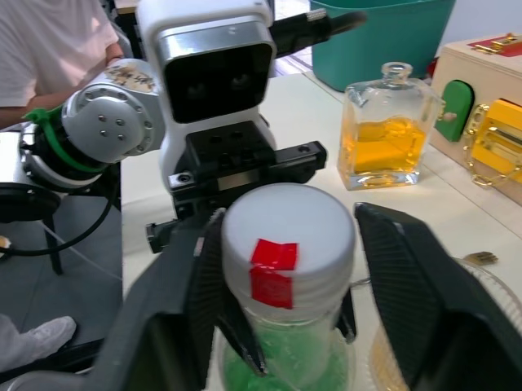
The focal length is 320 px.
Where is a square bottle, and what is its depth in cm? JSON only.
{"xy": [386, 130], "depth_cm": 34.9}
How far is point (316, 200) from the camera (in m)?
0.101
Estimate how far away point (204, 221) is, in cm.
7.9
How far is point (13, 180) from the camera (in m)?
0.236
